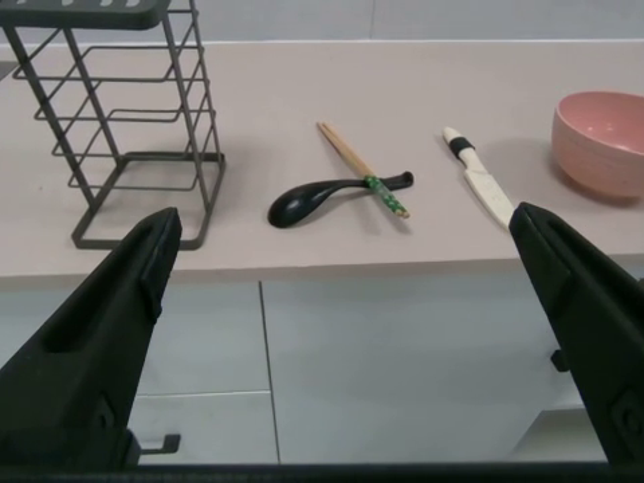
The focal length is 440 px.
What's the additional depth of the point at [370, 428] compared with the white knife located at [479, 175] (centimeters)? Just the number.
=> 16.3
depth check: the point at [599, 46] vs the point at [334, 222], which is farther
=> point at [599, 46]
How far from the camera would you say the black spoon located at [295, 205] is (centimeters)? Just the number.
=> 41.5
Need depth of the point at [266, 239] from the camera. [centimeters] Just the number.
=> 40.6
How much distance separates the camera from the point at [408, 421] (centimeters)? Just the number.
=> 64.1
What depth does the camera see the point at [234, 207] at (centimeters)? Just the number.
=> 44.2
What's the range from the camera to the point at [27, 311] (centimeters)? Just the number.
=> 41.7
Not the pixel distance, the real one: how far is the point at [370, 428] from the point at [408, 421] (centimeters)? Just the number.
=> 5.6
